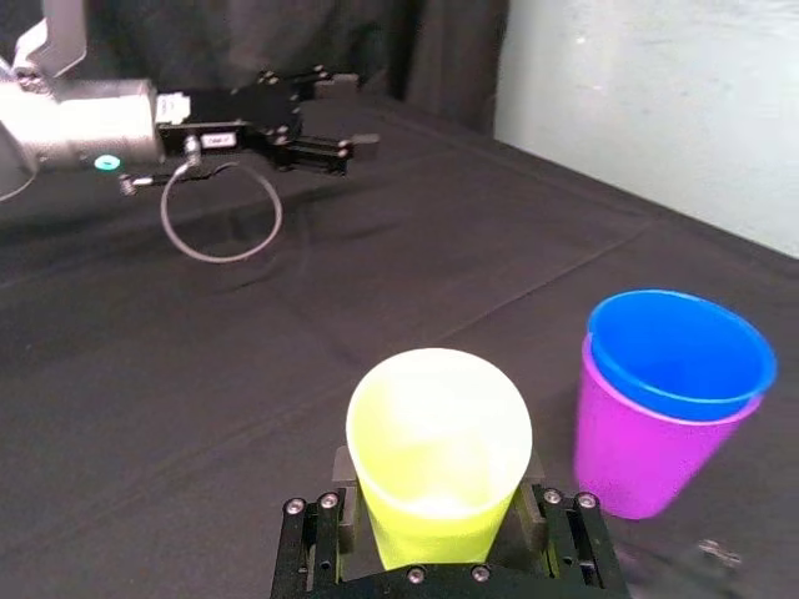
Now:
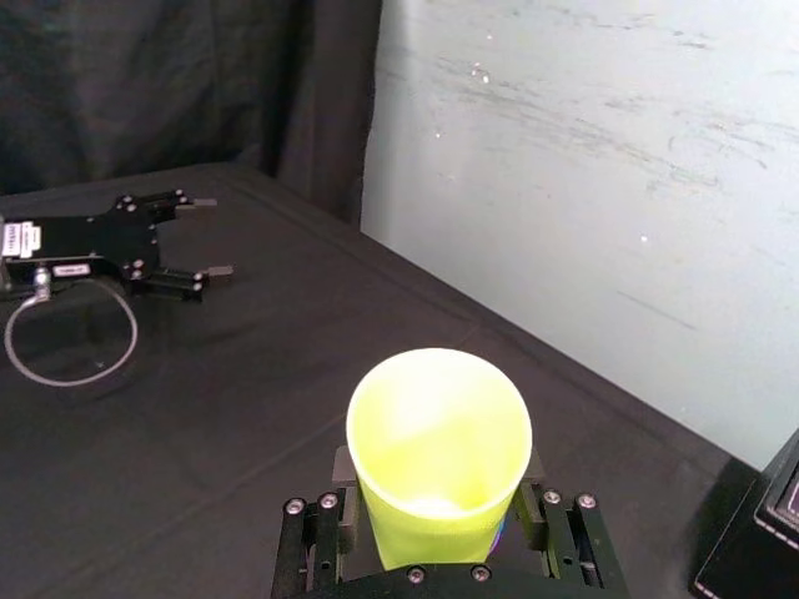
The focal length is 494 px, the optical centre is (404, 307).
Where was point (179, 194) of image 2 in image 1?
[318, 69]
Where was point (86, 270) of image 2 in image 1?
[232, 140]
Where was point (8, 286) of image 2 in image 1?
[162, 158]
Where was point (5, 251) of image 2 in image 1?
[158, 118]
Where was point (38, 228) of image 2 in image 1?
[187, 99]
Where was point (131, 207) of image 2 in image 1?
[273, 80]
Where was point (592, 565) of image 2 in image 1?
on the gripper
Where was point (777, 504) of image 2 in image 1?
out of view
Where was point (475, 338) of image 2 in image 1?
[648, 234]
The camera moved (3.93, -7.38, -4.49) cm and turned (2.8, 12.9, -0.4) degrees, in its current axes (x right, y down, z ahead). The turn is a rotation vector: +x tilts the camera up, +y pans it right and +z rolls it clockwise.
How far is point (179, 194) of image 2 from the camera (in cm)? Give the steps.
Same point in image 1: (318, 69)
Lens distortion: small
Without the rotation = (318, 69) rotated by (-2.8, -12.9, 0.4) degrees = (202, 82)
Parallax in y = 82 − 194 = -112 px
Pixels from centre = 82 − 307 = -225 px
Depth = (focal length × move down − pixels from centre × move ahead) ÷ parallax = (494 × (-7.38) − (-225) × (-4.49)) ÷ (-112) = (-3645.72 − 1010.25) ÷ (-112) = -4655.97 ÷ (-112) = 41.6 cm
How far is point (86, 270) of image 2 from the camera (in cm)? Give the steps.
Same point in image 1: (232, 140)
Lens distortion: small
Without the rotation = (232, 140) rotated by (-2.8, -12.9, 0.4) degrees = (100, 148)
Parallax in y = 148 − 270 = -122 px
Pixels from centre = 148 − 307 = -159 px
Depth = (focal length × move down − pixels from centre × move ahead) ÷ parallax = (494 × (-7.38) − (-159) × (-4.49)) ÷ (-122) = (-3645.72 − 713.91) ÷ (-122) = -4359.63 ÷ (-122) = 35.7 cm
